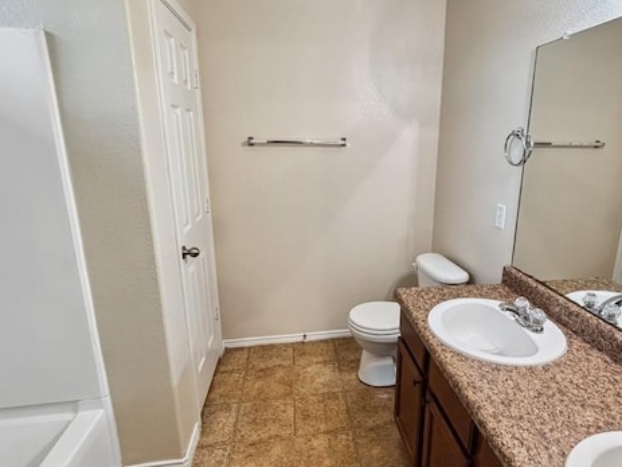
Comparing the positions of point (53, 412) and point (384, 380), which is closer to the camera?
point (53, 412)

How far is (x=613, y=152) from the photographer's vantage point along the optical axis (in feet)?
3.66

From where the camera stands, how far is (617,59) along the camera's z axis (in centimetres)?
109

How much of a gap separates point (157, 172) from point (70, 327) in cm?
68

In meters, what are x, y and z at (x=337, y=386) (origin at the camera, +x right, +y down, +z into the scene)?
(0.18, 0.94, 2.27)

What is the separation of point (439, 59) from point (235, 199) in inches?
63.8

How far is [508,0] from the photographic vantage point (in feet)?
5.27

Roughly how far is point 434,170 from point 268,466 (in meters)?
2.00

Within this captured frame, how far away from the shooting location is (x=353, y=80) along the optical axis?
2324 mm

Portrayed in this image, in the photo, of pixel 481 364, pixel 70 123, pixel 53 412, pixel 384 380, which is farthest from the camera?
pixel 384 380

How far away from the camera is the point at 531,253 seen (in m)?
1.52

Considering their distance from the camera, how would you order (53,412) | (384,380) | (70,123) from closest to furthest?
(70,123) < (53,412) < (384,380)

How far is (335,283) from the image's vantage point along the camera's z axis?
8.80 ft

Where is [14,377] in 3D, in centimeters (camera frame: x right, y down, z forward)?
(-113, 55, 157)

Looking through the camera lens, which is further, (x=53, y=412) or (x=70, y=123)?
(x=53, y=412)

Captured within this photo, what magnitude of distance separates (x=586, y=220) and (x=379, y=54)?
5.28 feet

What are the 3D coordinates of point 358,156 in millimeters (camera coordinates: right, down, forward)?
(327, -514, 2443)

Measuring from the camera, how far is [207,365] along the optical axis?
89.7 inches

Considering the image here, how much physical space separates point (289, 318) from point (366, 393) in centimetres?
80

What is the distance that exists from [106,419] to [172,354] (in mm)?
370

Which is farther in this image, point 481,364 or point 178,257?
point 178,257

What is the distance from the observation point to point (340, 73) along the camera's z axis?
2310mm

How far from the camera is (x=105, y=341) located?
5.25 ft
